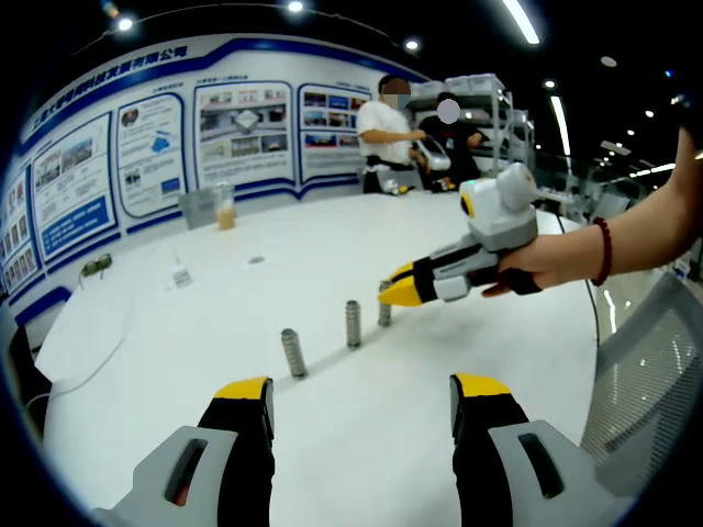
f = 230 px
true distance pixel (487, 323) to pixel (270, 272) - 37.5 centimetres
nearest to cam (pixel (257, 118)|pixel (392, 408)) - pixel (392, 408)
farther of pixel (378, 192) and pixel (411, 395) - pixel (378, 192)
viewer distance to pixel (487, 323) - 27.0 centimetres
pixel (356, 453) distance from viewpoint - 13.6 centimetres
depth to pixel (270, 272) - 42.2 centimetres
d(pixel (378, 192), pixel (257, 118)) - 139.3 centimetres
